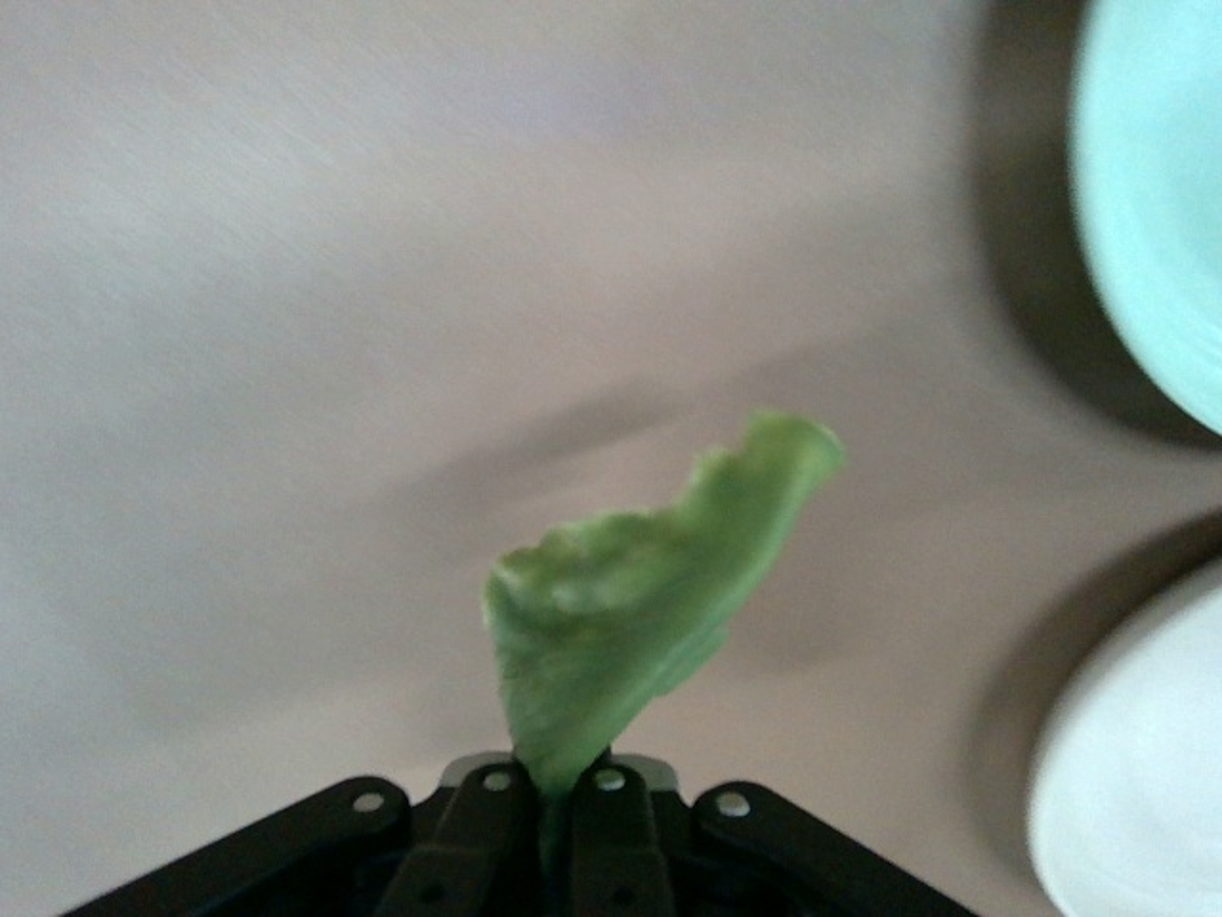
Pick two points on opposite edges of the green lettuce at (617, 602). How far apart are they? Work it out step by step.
Real size ≈ 3.5 cm
Endpoints: (537, 545), (703, 664)
Size in pixels = √((703 − 537)² + (664 − 545)²) = 204 px
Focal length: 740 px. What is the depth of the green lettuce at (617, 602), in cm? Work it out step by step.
Distance from the camera = focal length × real size / size in pixels = 740 × 3.5 / 204 = 12.7 cm
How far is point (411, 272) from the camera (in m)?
0.187
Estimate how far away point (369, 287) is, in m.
0.189
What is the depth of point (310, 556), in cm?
22.4
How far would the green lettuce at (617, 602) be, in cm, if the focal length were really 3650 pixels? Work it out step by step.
Distance from the camera = focal length × real size / size in pixels = 3650 × 3.5 / 204 = 62.6 cm
